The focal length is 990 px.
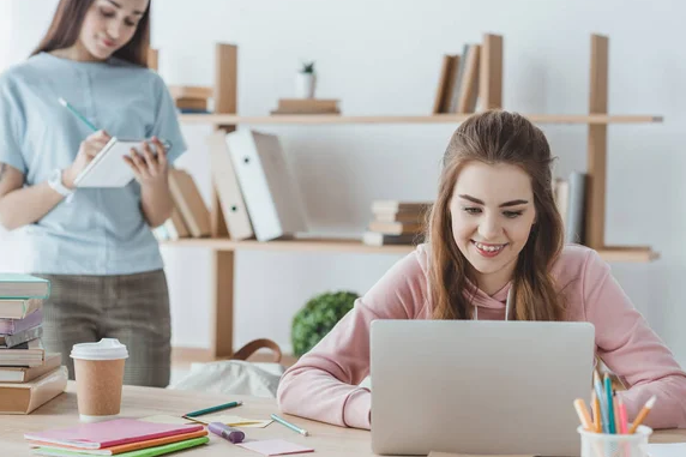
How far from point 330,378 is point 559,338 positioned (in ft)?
1.51

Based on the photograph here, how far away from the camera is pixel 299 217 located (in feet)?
11.4

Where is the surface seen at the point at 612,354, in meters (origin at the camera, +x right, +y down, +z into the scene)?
(0.44, 0.21, 1.63)

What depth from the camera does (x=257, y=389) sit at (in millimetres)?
2026

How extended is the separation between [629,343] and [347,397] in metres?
0.48

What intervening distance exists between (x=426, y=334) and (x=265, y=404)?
0.43 meters

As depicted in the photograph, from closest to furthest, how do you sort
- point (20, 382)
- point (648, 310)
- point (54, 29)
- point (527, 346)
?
point (527, 346), point (20, 382), point (54, 29), point (648, 310)

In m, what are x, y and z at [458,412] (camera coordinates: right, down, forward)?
(0.15, 0.24, 1.29)

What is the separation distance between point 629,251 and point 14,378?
2.10 meters

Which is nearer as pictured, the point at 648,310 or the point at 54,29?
the point at 54,29

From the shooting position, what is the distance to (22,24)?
156 inches

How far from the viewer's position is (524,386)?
1274 millimetres

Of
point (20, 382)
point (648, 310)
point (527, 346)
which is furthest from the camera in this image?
point (648, 310)

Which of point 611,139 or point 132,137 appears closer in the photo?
point 132,137

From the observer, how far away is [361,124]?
11.6ft

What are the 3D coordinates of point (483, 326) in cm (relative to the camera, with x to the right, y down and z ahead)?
(18, 13, 128)

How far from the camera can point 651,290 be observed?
326 cm

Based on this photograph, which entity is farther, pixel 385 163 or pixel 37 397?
pixel 385 163

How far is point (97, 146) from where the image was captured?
2216 mm

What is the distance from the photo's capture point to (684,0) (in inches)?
125

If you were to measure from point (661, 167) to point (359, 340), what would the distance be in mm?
1888

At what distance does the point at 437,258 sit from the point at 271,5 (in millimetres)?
2212

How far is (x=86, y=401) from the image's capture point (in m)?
1.49
